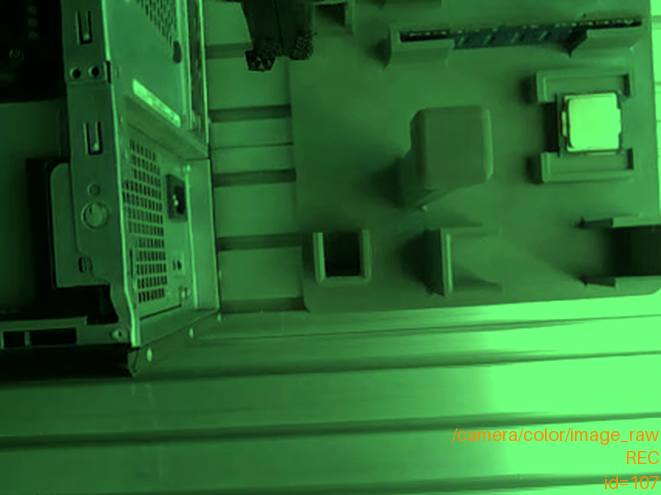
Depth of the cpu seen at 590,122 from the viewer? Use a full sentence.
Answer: From the viewpoint of this photo, the cpu seen at 590,122 is 36.0 cm away.
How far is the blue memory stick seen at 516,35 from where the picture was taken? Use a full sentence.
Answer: The range from the camera to the blue memory stick seen at 516,35 is 36.2 cm.
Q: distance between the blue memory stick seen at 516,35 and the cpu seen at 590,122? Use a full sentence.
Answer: Taking depth into account, the blue memory stick seen at 516,35 and the cpu seen at 590,122 are 6.6 cm apart.
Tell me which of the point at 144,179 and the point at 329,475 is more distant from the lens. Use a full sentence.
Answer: Between the point at 144,179 and the point at 329,475, the object deeper in the scene is the point at 329,475.
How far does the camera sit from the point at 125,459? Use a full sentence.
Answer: The camera is separated from the point at 125,459 by 38.0 cm.
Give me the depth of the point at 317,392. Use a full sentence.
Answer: Measured from the camera, the point at 317,392 is 38.0 cm away.
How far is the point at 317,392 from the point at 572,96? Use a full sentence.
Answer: The vector from the point at 317,392 to the point at 572,96 has a length of 23.4 cm.
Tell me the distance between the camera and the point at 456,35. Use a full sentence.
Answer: The depth of the point at 456,35 is 35.5 cm.
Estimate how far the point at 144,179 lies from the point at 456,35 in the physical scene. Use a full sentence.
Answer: Measured in 3D, the distance from the point at 456,35 to the point at 144,179 is 19.4 cm.
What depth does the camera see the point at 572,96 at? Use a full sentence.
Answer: The depth of the point at 572,96 is 36.1 cm.
